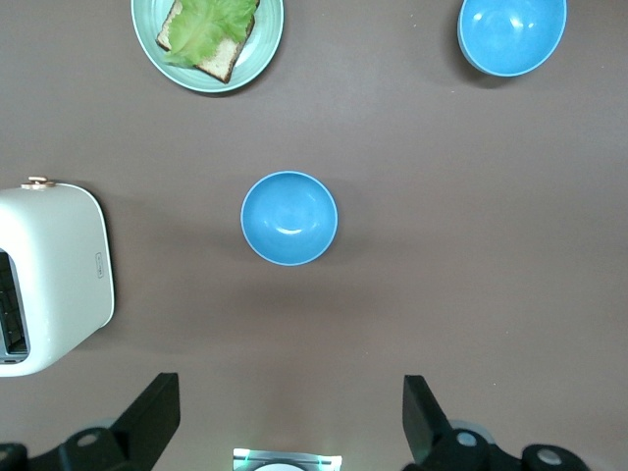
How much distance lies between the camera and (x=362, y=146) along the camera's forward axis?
0.562 meters

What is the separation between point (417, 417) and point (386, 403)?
591 mm

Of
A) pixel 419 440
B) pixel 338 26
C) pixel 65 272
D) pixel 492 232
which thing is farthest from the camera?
pixel 492 232

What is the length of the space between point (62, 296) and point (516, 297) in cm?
66.5

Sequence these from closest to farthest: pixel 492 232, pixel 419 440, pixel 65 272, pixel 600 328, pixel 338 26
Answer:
pixel 419 440
pixel 65 272
pixel 338 26
pixel 492 232
pixel 600 328

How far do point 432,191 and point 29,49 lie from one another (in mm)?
611

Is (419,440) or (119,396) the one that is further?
(119,396)

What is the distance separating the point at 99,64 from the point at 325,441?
2.324 ft

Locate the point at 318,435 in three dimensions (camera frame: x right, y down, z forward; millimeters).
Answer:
(2, 351, 680)

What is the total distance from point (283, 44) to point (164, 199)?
0.286 m

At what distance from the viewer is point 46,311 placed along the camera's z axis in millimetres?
459

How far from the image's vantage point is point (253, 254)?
0.601 meters

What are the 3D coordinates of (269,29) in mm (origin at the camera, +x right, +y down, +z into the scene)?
(-65, -287, 516)

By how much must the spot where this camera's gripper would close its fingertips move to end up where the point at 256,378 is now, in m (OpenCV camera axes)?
(-0.094, 0.176, 0.488)

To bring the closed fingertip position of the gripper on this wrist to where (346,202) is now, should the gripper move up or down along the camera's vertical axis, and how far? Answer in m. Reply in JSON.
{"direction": "up", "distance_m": 0.119}

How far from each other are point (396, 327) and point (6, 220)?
550mm

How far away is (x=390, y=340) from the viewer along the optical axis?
63.5cm

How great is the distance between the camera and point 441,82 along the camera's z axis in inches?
21.27

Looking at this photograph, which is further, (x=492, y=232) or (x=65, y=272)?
(x=492, y=232)

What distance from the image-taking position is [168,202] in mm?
581

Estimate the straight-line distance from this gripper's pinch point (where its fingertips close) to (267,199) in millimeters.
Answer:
413

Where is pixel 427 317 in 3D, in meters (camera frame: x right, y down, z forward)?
(0.182, 0.128, 0.626)

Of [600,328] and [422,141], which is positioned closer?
[422,141]

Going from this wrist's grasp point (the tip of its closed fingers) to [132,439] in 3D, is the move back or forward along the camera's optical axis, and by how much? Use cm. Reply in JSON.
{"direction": "back", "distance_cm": 5.0}

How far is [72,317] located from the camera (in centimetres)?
50.1

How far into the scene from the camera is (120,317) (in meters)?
0.626

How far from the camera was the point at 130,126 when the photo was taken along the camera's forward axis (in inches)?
21.81
